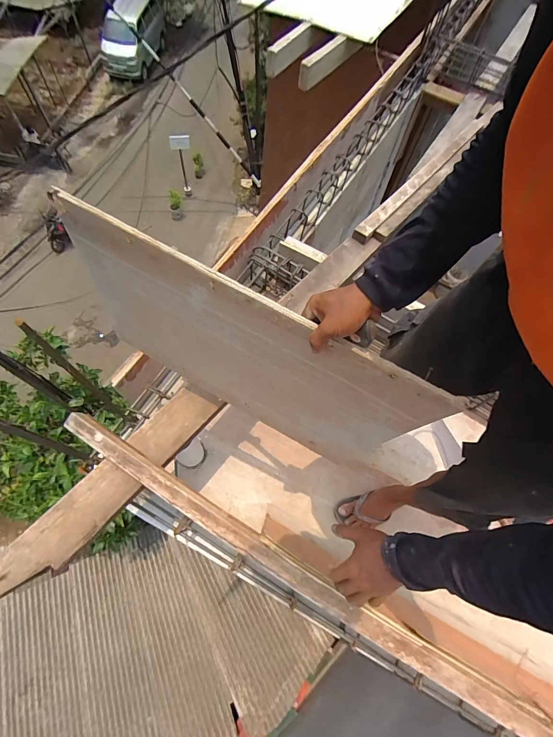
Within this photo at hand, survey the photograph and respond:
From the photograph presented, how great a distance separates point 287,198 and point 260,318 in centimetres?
104.5

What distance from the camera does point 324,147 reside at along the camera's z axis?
4.805 feet

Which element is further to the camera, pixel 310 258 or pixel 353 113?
pixel 353 113

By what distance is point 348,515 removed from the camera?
1.047 meters

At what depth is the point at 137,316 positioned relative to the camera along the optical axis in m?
0.701

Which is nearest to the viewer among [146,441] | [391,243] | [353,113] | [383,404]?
[391,243]

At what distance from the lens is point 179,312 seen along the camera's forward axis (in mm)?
605

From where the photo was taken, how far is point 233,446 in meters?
1.144

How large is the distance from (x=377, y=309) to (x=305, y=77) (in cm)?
249.1

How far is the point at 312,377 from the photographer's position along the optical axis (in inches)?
22.42

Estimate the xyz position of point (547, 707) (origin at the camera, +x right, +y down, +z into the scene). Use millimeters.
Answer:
(476, 597, 585)

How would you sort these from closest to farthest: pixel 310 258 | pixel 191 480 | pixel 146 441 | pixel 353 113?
pixel 146 441, pixel 191 480, pixel 310 258, pixel 353 113

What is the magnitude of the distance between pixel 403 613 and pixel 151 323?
0.841 m

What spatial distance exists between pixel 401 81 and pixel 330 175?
84.3 cm

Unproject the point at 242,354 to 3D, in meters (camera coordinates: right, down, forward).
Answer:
(-0.065, -0.025, 0.629)

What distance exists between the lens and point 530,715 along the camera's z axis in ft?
1.853

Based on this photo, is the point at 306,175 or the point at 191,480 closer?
the point at 191,480

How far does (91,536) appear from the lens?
2.206 ft

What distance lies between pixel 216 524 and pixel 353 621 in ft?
1.016

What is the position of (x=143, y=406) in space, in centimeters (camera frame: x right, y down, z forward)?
(-43.3, 12.6, 106.6)

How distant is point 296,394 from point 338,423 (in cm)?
10.2

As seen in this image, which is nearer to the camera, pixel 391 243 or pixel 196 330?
pixel 391 243

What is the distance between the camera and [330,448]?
2.490 ft
